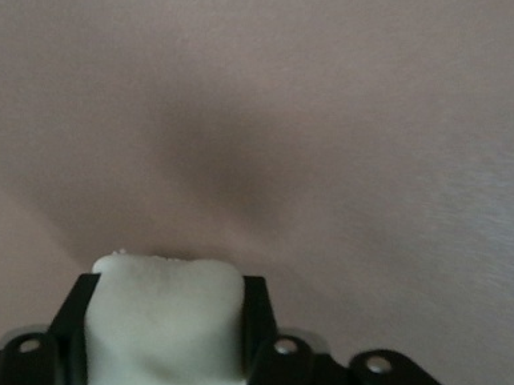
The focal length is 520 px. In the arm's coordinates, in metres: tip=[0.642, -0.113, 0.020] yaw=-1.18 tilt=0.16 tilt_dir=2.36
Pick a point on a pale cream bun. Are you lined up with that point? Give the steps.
Pale cream bun: at (165, 355)
Going straight down, the gripper lands at: (170, 323)
Error right in the picture ≈ 0.007 m
Error up in the picture ≈ 0.011 m, ignoring height (the point only appears below the landing spot because of the viewpoint)
Picture right, in the arm's axes = (cos(yaw), sin(yaw)) = (cos(-1.18), sin(-1.18)) = (0.381, -0.925)
Picture up, in the arm's axes = (-sin(yaw), cos(yaw)) = (0.925, 0.381)
Move = error right * picture right + error up * picture up = 0.007 * (0.381, -0.925) + 0.011 * (0.925, 0.381) = (0.013, -0.002) m
Goal = tip + move = (0.642, -0.113) + (0.013, -0.002) = (0.655, -0.115) m
Distance to move = sqrt(0.013^2 + (-0.002)^2) = 0.013 m
Lined up (within 0.02 m)? 0.013 < 0.02, so yes
